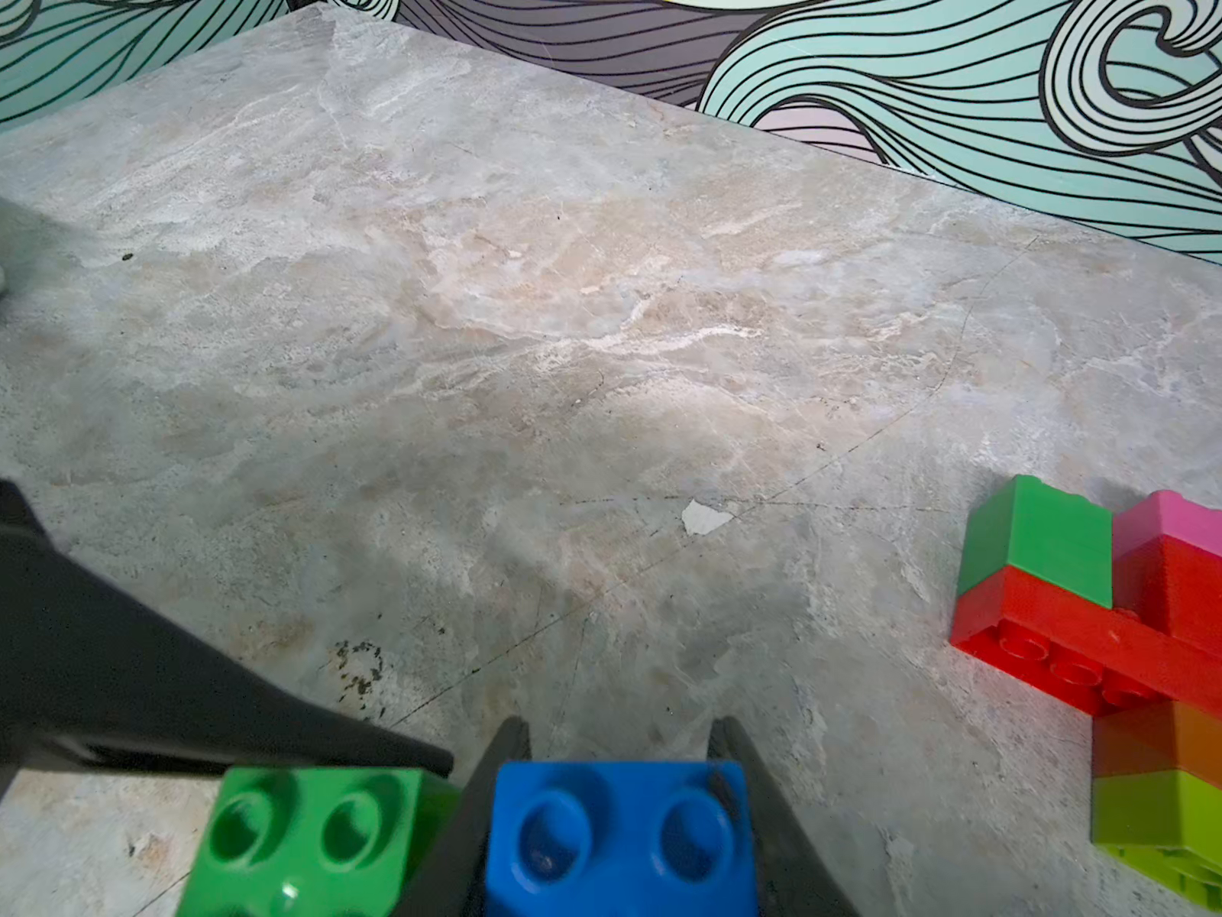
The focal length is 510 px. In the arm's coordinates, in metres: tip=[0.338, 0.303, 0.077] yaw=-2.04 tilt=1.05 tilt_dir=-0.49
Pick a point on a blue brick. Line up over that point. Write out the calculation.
Blue brick: pixel (619, 843)
Where the gripper would land: (599, 778)
Gap right in the image ≈ 0.000 m
Gap up in the image ≈ -0.013 m
Image right, in the arm's axes = (cos(yaw), sin(yaw)) = (cos(-2.04), sin(-2.04)) = (-0.452, -0.892)
Image up, in the arm's axes = (-sin(yaw), cos(yaw)) = (0.892, -0.452)
Move = gap right × image right + gap up × image up = 0.000 × (-0.452, -0.892) + (-0.013) × (0.892, -0.452) = (-0.012, 0.006) m
Target = tip + move = (0.338, 0.303) + (-0.012, 0.006) = (0.326, 0.309) m
Length of the move = √((-0.012)² + 0.006²) = 0.013 m
Already lined up (within 0.02 m)? 0.013 < 0.02, so yes
